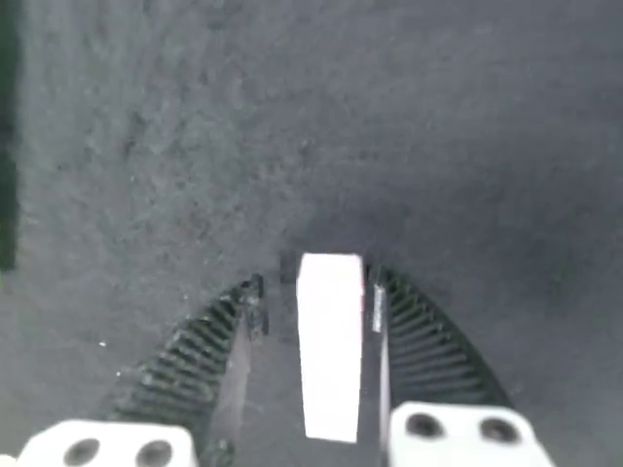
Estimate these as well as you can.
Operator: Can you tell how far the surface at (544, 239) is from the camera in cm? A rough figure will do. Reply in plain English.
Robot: The range from the camera to the surface at (544, 239) is 11 centimetres.
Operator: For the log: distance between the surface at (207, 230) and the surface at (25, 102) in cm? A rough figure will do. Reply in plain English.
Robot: The 3D distance between the surface at (207, 230) and the surface at (25, 102) comes to 5 centimetres.
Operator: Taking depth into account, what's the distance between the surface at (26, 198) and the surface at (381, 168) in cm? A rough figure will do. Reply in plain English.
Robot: The distance of the surface at (26, 198) from the surface at (381, 168) is about 10 centimetres.
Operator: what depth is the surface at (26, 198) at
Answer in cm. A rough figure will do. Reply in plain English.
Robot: In this image, the depth of the surface at (26, 198) is roughly 12 centimetres.
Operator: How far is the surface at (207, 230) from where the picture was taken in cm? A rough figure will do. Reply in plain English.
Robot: The surface at (207, 230) is at a depth of 12 centimetres.
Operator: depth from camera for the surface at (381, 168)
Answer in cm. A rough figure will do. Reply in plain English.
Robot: In camera coordinates, the surface at (381, 168) has a depth of 11 centimetres.
